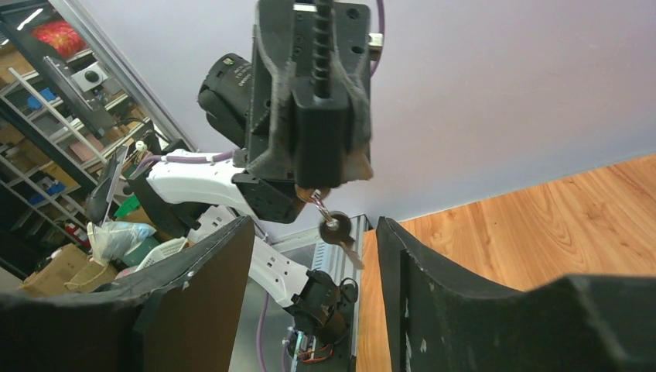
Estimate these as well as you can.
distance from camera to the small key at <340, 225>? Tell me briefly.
Estimated at 145 millimeters.

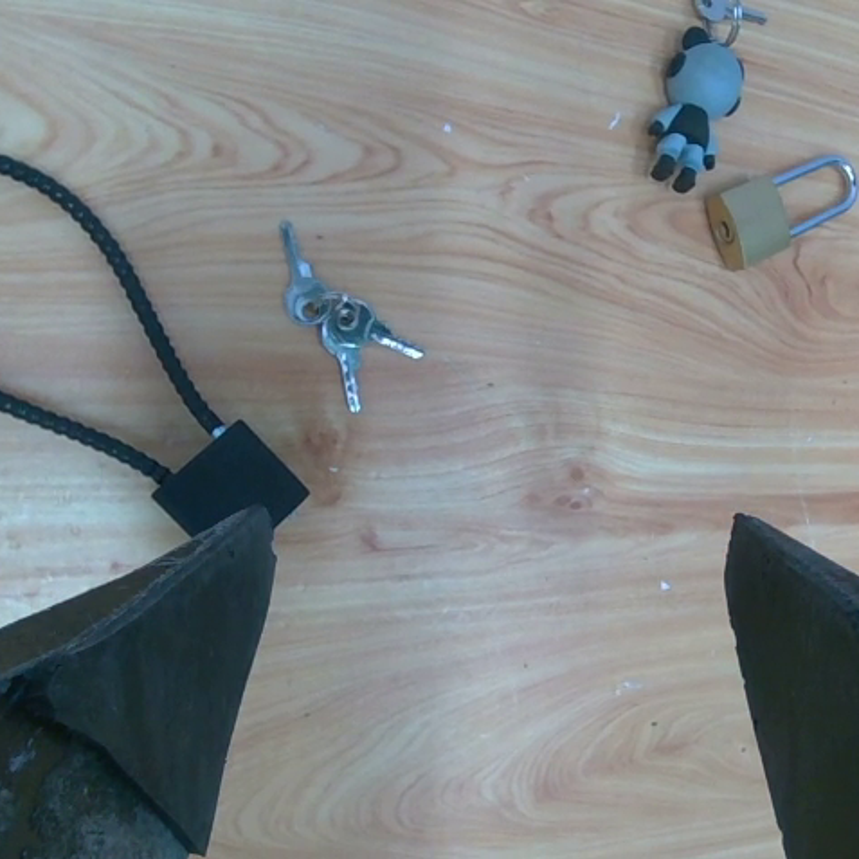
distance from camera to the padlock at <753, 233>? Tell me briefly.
Estimated at 292 millimeters.

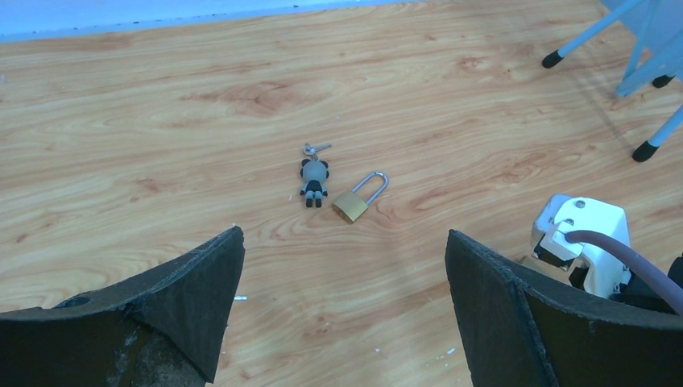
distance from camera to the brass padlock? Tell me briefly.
Estimated at 365 millimeters.

